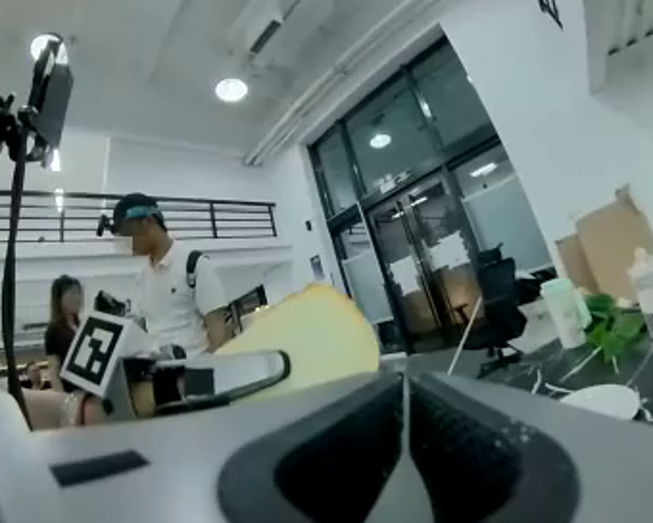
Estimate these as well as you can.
[request] depth of the plate at [604, 400]
I need it in inches.
[reply] 12.5 inches
[request] Which is farther from the spot the photo was taken from, pixel [471, 8] or the bread at [302, 335]?
[reply] Pixel [471, 8]
[request] Which sits further from the lens, pixel [254, 214] or pixel [648, 300]?
[reply] Pixel [254, 214]
[request] Find which of pixel [652, 293] and pixel [185, 164] lies farther from the camera.
[reply] Pixel [185, 164]
